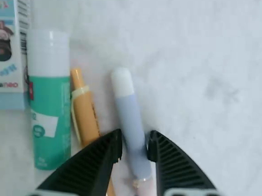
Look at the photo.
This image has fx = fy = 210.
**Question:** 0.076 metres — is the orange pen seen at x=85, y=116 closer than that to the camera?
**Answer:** No.

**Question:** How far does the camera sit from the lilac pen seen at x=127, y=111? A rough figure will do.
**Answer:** 0.13 metres.

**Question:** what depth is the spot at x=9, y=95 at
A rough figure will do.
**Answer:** 0.11 metres.

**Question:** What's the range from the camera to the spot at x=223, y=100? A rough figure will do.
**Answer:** 0.13 metres.

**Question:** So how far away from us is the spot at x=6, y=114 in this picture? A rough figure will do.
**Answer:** 0.13 metres.

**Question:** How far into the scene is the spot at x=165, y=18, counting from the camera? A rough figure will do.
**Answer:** 0.12 metres.

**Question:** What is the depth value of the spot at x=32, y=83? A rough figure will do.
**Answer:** 0.11 metres.

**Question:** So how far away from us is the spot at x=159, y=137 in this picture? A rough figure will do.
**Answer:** 0.12 metres.

